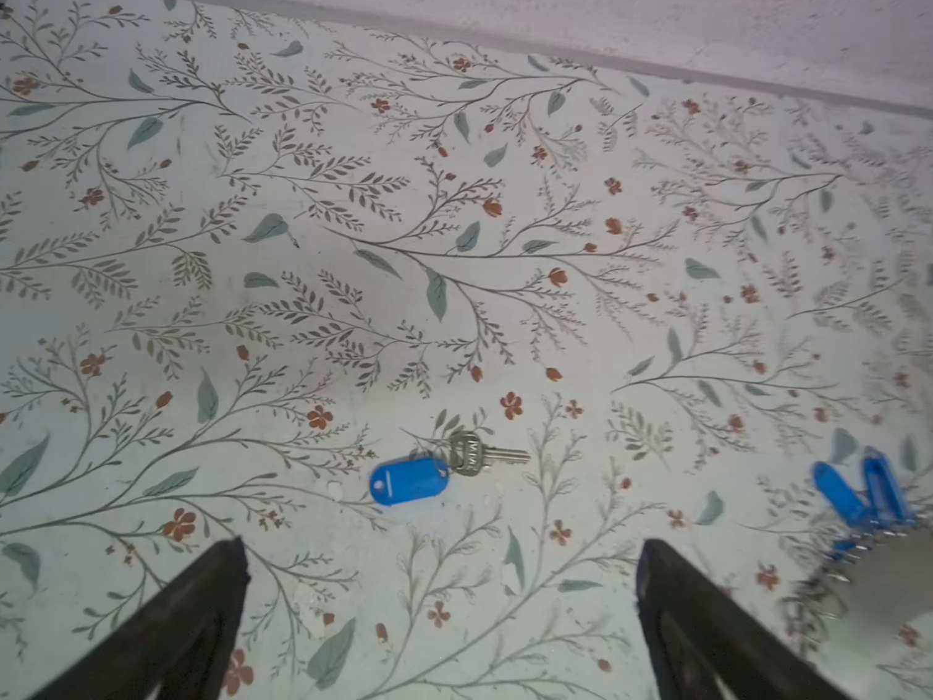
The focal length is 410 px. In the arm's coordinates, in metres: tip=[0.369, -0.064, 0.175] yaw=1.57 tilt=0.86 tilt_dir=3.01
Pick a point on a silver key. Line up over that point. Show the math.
Silver key: pixel (469, 454)
Going straight down, the gripper lands at: (393, 526)
Gap right in the image ~ 0.047 m
Gap up in the image ~ 0.039 m
Image right, in the arm's axes = (cos(yaw), sin(yaw)) = (cos(1.57), sin(1.57)) = (0.001, 1.000)
Image up, in the arm's axes = (-sin(yaw), cos(yaw)) = (-1.000, 0.001)
Move = gap right * image right + gap up * image up = 0.047 * (0.001, 1.000) + 0.039 * (-1.000, 0.001) = (-0.039, 0.047) m
Goal = tip + move = (0.369, -0.064) + (-0.039, 0.047) = (0.330, -0.017) m
Distance to move = sqrt((-0.039)**2 + 0.047**2) = 0.061 m
Lined up before moving (within 0.02 m)? 0.061 >= 0.02, so no
